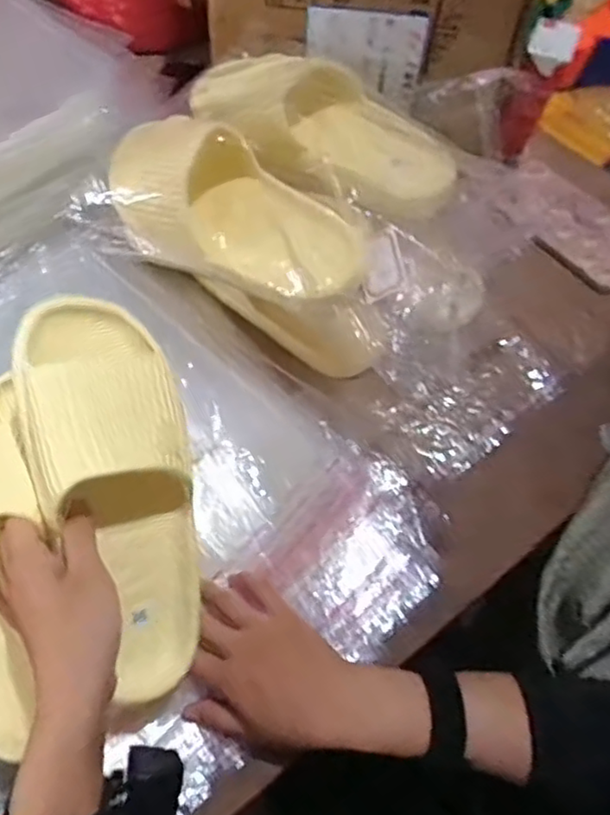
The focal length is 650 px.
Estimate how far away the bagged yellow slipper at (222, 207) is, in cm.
51.8
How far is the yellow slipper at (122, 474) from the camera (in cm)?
40.4
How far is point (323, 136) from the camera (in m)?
0.523
